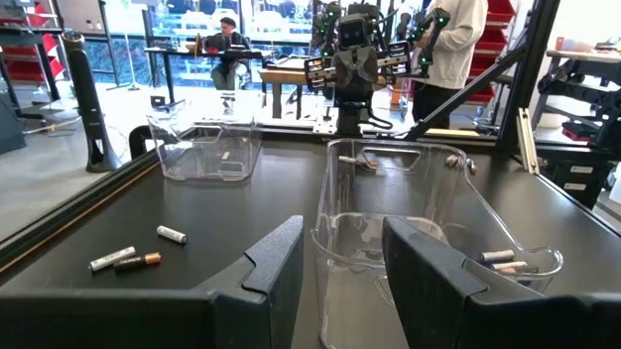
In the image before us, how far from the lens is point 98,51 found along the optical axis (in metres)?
3.434

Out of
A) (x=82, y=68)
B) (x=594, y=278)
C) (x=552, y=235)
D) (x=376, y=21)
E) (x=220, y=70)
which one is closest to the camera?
(x=594, y=278)

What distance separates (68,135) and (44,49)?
92.4 centimetres

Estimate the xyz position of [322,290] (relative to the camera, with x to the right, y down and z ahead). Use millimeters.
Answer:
(12, 107, 295)

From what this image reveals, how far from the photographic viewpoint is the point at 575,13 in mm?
2188

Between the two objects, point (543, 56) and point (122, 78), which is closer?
point (543, 56)

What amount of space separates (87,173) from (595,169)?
2.488 meters

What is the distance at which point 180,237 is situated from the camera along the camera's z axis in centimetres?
37.1

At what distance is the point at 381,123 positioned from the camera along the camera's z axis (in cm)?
79.5

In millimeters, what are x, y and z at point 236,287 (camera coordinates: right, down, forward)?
(-14, 21, 60)

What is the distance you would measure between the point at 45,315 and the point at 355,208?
402mm

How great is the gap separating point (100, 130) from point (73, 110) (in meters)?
1.204

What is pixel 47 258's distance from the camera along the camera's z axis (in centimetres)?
34.0

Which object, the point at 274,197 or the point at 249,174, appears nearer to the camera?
the point at 274,197

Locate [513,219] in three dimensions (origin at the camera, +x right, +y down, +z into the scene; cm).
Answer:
(27.8, 6.2, 43.1)

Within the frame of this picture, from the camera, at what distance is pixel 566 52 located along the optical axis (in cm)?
210.3

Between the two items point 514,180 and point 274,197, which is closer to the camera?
point 274,197

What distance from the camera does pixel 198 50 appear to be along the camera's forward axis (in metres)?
3.202

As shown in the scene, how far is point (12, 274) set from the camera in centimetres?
32.8

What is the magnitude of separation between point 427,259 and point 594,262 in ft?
1.367

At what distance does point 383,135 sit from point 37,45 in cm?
358.7

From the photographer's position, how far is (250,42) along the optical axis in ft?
10.913

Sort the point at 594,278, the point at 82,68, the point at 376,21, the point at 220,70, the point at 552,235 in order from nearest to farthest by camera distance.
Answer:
the point at 594,278 < the point at 552,235 < the point at 376,21 < the point at 82,68 < the point at 220,70
